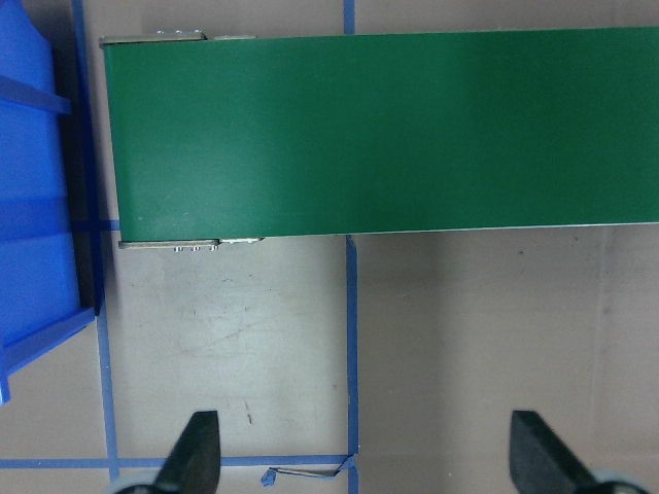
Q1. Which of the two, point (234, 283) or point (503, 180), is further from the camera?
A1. Point (234, 283), I'd say.

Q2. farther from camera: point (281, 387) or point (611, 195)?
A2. Point (281, 387) sits farther back.

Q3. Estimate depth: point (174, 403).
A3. 18.4 in, roughly.

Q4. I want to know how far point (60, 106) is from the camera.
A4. Around 16.0 in.

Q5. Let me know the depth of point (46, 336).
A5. I'd say 14.8 in.

